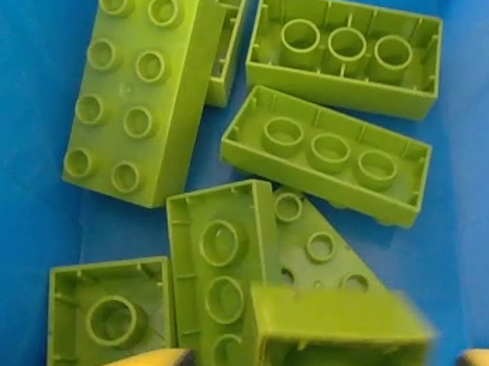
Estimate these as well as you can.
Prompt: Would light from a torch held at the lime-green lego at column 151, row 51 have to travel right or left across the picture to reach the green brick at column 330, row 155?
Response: right

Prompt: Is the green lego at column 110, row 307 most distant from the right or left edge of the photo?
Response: right

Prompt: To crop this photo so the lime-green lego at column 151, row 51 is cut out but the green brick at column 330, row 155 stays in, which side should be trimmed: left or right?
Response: left

